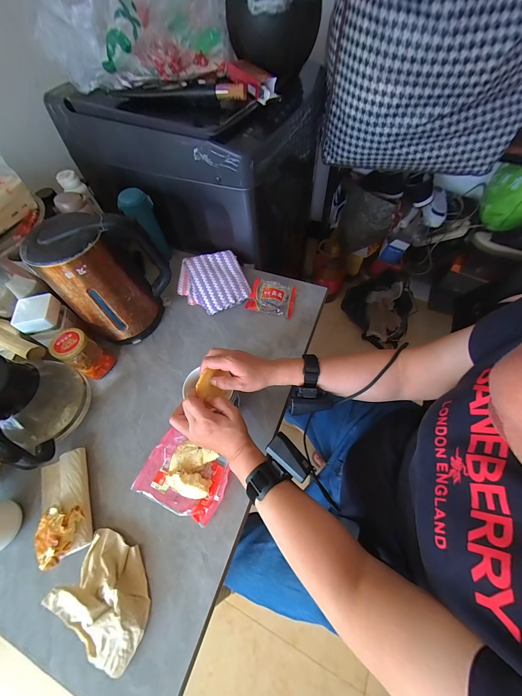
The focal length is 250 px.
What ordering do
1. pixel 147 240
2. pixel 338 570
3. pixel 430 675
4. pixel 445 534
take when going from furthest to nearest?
pixel 147 240 → pixel 338 570 → pixel 445 534 → pixel 430 675

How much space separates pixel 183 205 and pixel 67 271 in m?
0.326

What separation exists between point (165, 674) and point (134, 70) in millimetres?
988

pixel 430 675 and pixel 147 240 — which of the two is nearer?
pixel 430 675

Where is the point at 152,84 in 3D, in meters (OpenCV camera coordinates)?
(-0.217, -0.529, 0.509)

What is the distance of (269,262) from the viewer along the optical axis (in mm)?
1413

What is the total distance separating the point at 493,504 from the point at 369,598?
0.142 m

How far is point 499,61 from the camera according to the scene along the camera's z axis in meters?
0.525

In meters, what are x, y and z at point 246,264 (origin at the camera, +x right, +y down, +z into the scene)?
(-0.041, -0.232, 0.706)

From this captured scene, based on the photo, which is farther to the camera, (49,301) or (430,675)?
(49,301)

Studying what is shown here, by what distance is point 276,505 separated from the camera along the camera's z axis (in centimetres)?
33.2

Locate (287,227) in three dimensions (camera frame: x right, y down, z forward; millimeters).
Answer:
(128, -585, 1229)

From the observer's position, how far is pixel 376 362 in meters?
0.410

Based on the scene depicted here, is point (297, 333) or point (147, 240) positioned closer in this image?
point (147, 240)

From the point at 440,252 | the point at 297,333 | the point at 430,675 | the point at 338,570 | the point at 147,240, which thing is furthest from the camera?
the point at 440,252

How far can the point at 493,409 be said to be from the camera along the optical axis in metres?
0.233

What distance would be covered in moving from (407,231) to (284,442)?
41.62 inches

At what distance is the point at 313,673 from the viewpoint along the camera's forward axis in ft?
2.344

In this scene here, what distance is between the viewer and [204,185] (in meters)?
0.540

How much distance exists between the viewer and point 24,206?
0.465 metres

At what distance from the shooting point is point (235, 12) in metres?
0.497

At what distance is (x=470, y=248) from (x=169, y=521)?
1420 mm

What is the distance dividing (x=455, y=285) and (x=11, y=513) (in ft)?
5.422
